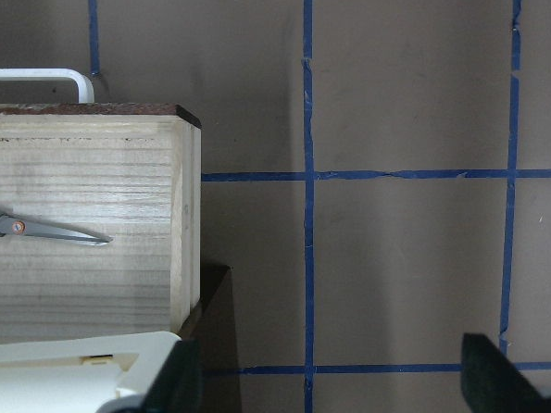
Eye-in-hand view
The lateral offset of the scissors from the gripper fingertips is 27.3 cm to the left.
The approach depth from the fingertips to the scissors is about 23.3 cm.
